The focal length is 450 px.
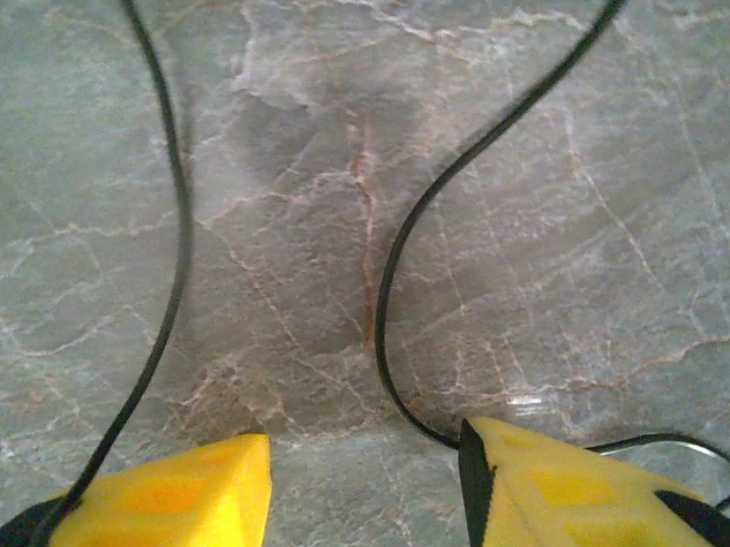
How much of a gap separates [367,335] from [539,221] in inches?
1.54

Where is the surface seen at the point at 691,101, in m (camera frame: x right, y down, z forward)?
(0.059, -0.031, 0.082)

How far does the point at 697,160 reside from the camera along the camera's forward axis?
8.5cm

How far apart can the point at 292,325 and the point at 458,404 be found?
0.038m

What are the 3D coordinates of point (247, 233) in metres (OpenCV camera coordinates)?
(-0.021, -0.007, 0.082)

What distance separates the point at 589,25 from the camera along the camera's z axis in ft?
0.252

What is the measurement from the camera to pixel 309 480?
9.7 centimetres

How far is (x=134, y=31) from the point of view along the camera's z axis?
7.2 cm

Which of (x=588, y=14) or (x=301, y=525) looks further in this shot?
(x=301, y=525)

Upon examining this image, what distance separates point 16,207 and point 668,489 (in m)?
0.113

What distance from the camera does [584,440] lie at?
0.326 ft

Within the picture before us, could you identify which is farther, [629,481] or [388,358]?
[388,358]

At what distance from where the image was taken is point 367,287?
8.6 cm

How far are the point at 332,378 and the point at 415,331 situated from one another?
0.019 meters

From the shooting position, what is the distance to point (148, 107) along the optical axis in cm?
7.5

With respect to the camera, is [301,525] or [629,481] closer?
[629,481]

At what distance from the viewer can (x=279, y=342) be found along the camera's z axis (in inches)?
3.46

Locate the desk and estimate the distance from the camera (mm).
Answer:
(549,204), 85 mm
